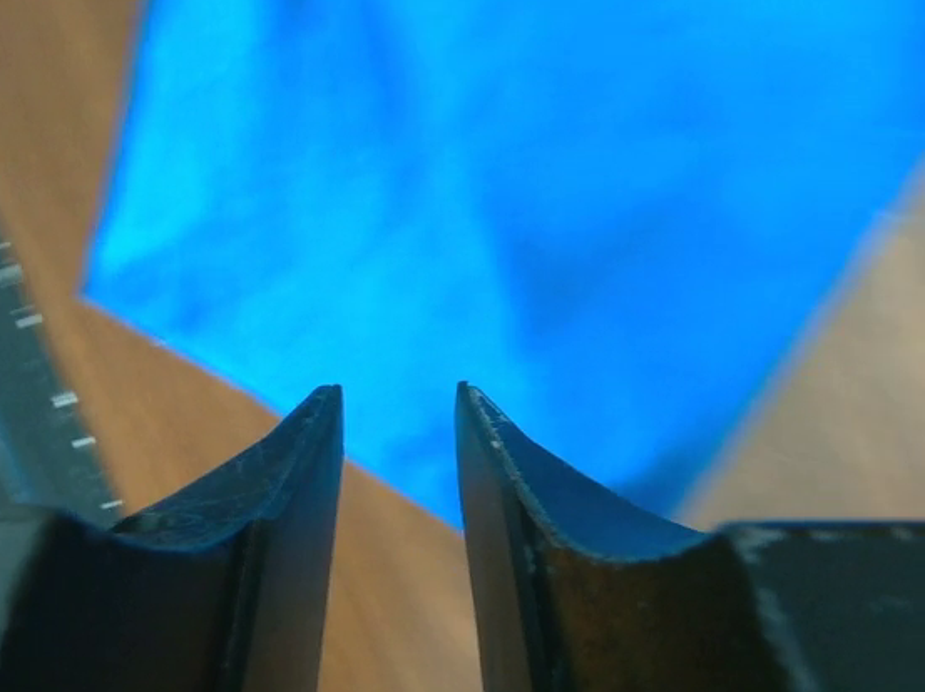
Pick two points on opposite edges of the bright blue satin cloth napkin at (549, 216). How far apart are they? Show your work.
Physical size ≈ 27.5 cm
Edges: (104, 216), (877, 216)
Apparent size = 877 - 104 = 773 px
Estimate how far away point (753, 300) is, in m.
0.19
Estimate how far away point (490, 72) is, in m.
0.20
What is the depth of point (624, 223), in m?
0.20
